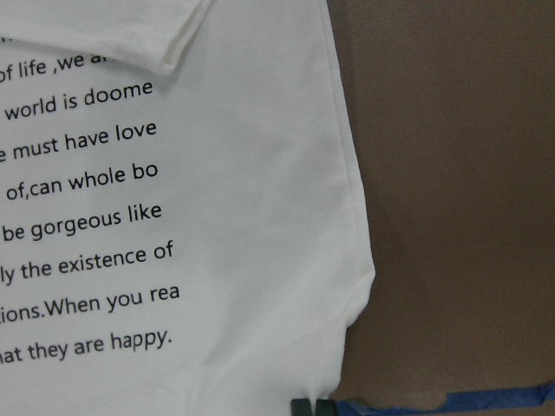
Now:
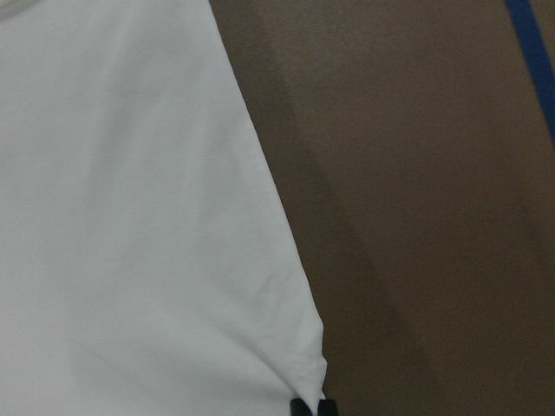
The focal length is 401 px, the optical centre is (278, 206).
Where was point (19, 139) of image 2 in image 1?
out of view
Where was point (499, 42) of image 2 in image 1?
out of view
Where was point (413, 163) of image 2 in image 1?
out of view
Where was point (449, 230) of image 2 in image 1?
out of view
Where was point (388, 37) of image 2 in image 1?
out of view
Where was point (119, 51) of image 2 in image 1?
out of view
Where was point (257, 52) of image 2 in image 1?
out of view
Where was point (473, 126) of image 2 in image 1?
out of view
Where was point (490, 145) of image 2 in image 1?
out of view
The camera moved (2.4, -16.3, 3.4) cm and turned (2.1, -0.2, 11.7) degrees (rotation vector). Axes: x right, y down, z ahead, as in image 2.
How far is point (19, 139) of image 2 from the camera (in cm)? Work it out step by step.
Same point in image 1: out of view, so can't triangulate
Depth ≈ 19.2 cm
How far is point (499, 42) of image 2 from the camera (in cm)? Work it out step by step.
Same point in image 1: out of view, so can't triangulate
Depth ≈ 17.7 cm
